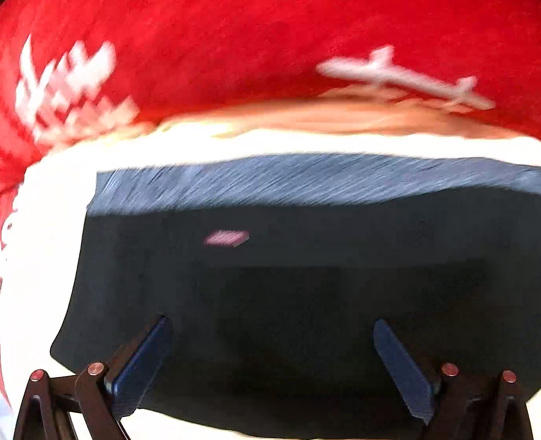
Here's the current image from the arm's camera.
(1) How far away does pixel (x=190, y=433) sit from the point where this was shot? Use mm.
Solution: 119 millimeters
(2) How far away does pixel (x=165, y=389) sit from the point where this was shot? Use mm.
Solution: 125 millimeters
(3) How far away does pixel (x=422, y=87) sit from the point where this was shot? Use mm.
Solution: 131 millimeters
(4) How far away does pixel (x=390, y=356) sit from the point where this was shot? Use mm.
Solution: 86 millimeters
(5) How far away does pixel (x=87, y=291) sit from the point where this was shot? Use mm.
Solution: 157 millimeters
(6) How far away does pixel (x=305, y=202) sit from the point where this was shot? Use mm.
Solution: 166 millimeters
